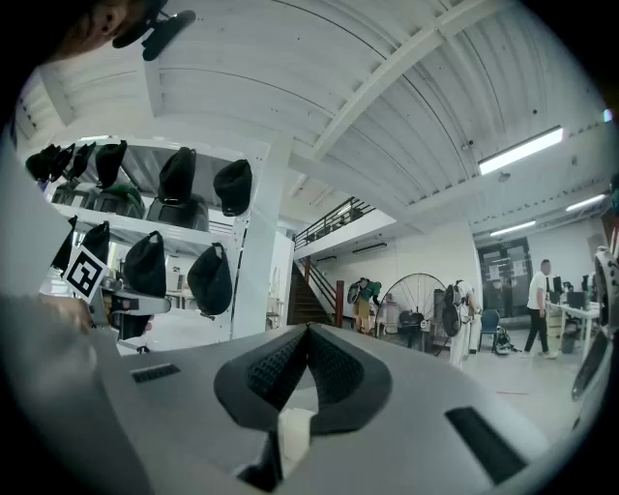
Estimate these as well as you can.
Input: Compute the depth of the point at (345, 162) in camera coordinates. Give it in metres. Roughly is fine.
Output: 1.7
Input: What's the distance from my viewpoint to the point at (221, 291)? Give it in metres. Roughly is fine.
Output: 0.4
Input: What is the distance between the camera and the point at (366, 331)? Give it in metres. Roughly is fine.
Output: 2.8
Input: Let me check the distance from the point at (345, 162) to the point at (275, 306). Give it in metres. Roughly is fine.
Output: 3.1
